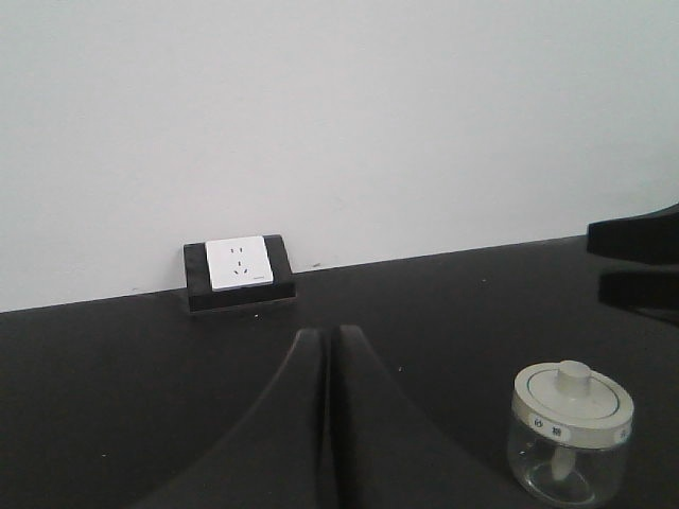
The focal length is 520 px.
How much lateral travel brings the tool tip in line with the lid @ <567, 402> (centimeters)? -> right by 17.3
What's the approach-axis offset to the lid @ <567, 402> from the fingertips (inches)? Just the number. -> 7.9
